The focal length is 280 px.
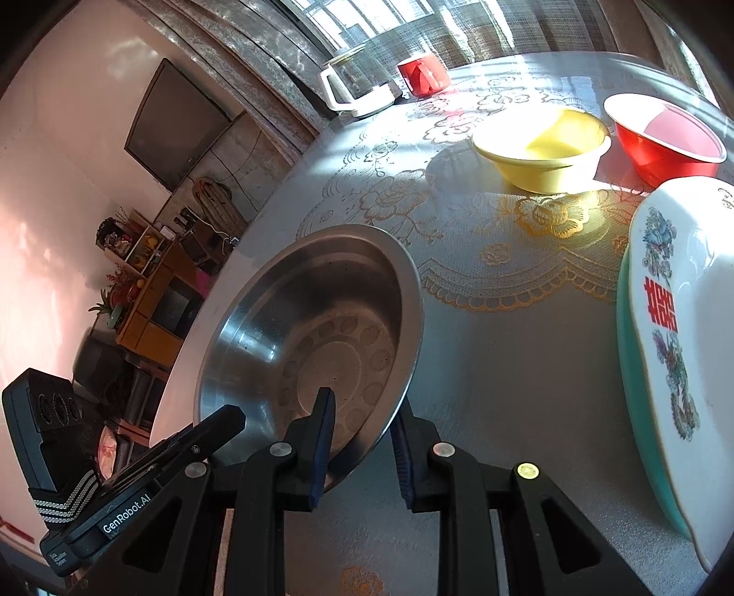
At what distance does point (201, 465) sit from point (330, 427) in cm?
4.8

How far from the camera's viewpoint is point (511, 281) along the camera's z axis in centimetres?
15.0

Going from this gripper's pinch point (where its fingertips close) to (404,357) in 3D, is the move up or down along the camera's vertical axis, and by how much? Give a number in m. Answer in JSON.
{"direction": "up", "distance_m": 0.023}

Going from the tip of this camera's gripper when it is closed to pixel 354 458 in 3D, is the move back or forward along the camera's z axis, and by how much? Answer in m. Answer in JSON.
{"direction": "back", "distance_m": 0.036}

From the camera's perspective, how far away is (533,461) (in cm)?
9.8

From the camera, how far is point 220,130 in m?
1.124

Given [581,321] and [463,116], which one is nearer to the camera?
[581,321]

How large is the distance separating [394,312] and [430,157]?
22.6 cm

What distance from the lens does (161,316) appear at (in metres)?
2.315

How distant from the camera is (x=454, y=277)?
0.576ft

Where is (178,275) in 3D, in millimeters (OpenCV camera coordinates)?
(-1757, -436, 2272)

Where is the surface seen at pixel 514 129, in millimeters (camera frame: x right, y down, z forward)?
(134, -168, 178)

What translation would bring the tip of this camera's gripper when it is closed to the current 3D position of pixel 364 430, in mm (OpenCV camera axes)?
(0, 3, -33)

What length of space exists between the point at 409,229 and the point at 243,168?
5.188 feet

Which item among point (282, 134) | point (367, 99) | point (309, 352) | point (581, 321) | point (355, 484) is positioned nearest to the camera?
point (581, 321)

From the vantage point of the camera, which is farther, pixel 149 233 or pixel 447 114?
pixel 149 233

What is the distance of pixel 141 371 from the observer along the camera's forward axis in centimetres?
195.6

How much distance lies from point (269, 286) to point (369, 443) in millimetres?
144

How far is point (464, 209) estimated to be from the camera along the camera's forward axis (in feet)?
0.666

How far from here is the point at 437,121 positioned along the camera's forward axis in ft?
1.072

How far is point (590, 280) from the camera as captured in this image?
0.119 meters

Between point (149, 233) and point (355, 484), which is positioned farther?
point (149, 233)

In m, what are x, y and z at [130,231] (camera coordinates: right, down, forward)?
(-2.414, -0.935, 2.101)

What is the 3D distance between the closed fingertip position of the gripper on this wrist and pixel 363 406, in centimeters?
3.1

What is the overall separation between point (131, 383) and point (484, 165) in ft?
9.508

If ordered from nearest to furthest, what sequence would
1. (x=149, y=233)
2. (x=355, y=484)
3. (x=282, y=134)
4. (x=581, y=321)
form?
(x=581, y=321) → (x=355, y=484) → (x=282, y=134) → (x=149, y=233)

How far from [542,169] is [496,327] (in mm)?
111
